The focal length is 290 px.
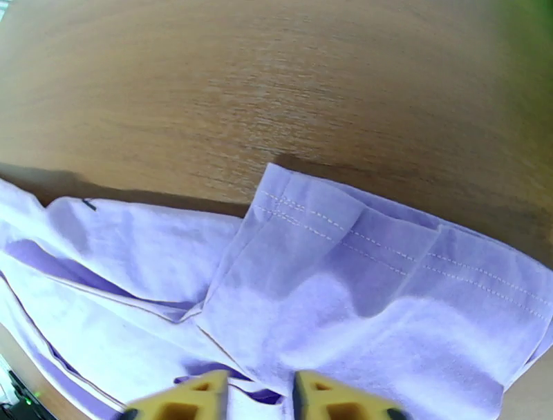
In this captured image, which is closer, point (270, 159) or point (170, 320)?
point (270, 159)

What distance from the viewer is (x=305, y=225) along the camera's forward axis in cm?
12.3

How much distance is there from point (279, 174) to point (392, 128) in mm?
56

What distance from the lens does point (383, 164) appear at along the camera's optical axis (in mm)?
121

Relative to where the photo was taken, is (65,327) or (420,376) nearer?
(420,376)

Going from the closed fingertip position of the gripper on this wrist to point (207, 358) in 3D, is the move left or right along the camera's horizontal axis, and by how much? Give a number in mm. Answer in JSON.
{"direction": "left", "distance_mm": 39}

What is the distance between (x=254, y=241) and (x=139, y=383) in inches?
6.16

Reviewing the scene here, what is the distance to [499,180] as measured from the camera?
10.6 cm

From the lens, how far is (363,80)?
115 millimetres

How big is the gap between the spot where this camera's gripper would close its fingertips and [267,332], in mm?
42

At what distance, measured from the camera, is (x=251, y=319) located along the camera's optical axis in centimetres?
13.3

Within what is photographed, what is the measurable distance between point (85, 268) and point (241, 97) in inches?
5.97

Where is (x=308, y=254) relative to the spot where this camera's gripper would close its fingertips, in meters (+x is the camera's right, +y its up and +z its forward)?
(0.014, 0.038, 0.033)

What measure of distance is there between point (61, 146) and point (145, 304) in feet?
0.451

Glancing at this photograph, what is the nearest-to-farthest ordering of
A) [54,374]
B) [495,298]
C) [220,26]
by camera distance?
[495,298] → [220,26] → [54,374]

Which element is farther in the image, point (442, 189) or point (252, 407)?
point (252, 407)

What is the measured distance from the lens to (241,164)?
13.7 centimetres

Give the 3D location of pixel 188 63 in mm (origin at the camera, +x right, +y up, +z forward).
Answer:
(-45, 90, 134)

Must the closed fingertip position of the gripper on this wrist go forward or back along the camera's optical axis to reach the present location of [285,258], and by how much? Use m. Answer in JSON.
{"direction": "forward", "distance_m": 0.036}

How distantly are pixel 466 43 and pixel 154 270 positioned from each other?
0.703 feet

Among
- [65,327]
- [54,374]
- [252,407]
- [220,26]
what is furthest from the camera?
[54,374]

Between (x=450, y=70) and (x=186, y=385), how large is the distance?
0.553ft

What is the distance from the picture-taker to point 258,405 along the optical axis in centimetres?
14.9

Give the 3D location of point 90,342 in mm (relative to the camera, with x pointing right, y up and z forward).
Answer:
(-150, -95, 193)

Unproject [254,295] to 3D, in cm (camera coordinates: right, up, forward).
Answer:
(-0.7, -3.0, 13.1)

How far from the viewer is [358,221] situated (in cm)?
12.0

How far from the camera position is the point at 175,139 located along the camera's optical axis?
0.471 feet
